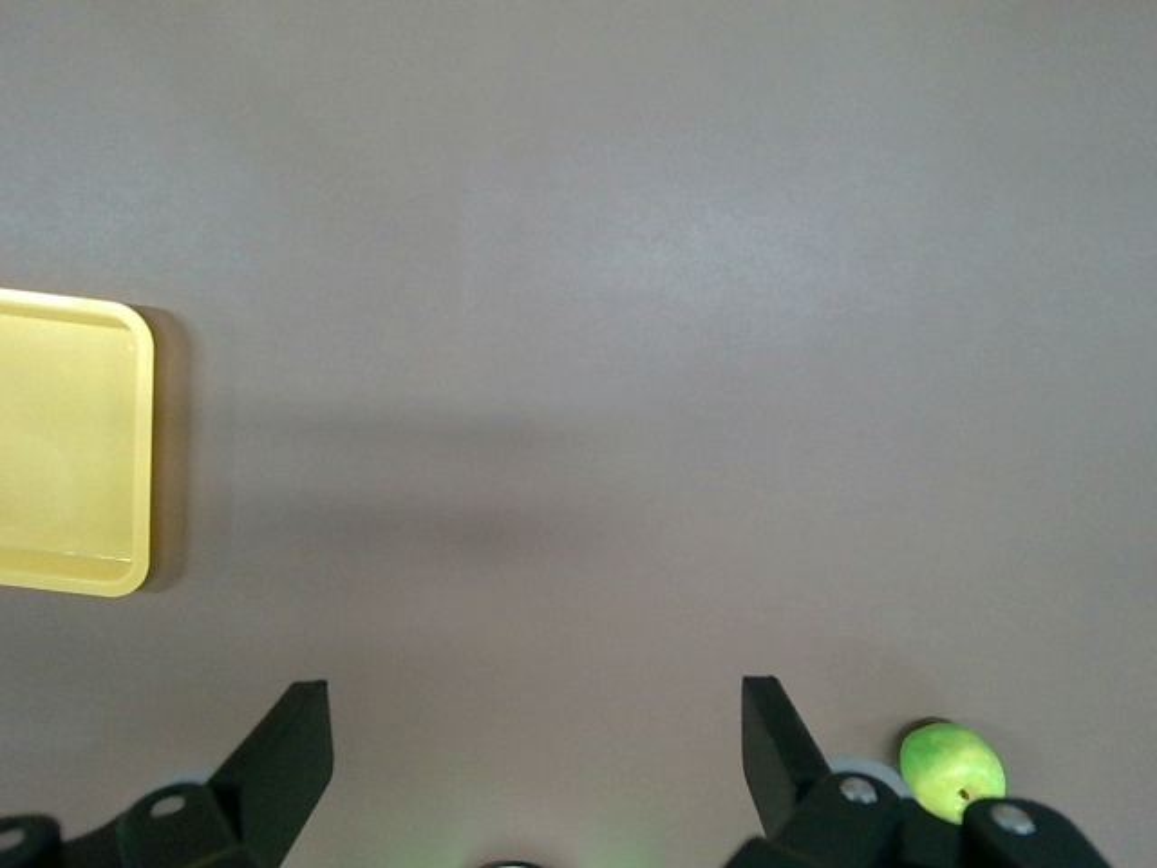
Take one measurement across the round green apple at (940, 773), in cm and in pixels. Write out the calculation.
Actual size ≈ 7.4 cm
Opposite edges: (913, 791), (985, 746)
Size in the image = √((985 - 913)² + (791 - 746)²) = 85 px
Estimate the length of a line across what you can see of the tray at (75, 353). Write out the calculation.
Actual size ≈ 26.7 cm
Opposite edges: (76, 299), (76, 592)
Size in the image = 592 - 299 = 293 px
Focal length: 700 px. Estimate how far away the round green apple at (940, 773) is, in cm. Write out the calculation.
Depth = focal length × actual size / size in the image = 700 × 7.4 / 85 = 60.9 cm
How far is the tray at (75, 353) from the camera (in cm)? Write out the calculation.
Depth = focal length × actual size / size in the image = 700 × 26.7 / 293 = 63.8 cm
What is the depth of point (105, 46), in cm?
58.2
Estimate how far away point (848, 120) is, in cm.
57.4
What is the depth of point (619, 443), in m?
0.62
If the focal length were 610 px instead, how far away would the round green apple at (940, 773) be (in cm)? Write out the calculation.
Depth = focal length × actual size / size in the image = 610 × 7.4 / 85 = 53.1 cm
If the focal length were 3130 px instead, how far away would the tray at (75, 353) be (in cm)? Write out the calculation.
Depth = focal length × actual size / size in the image = 3130 × 26.7 / 293 = 285.2 cm
